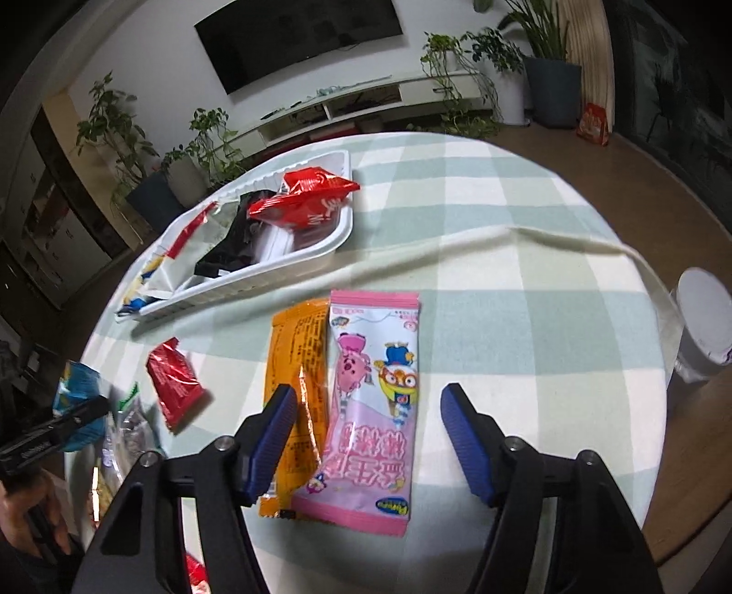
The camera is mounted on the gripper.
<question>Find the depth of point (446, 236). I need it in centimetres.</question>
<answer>Estimated at 17.6 centimeters.</answer>
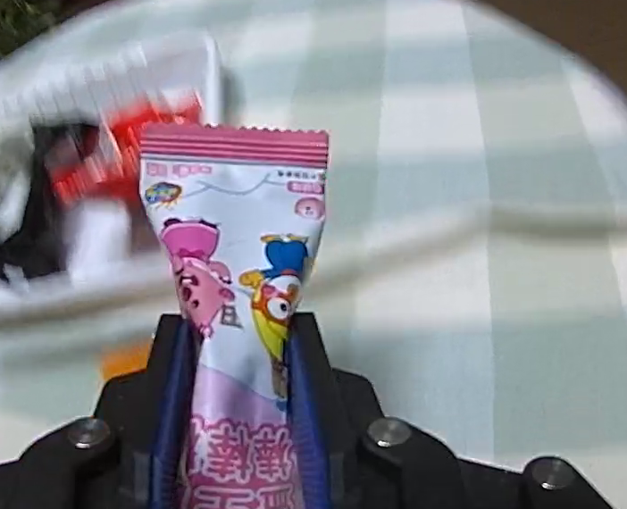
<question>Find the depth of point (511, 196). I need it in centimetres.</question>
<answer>Estimated at 22.5 centimeters.</answer>
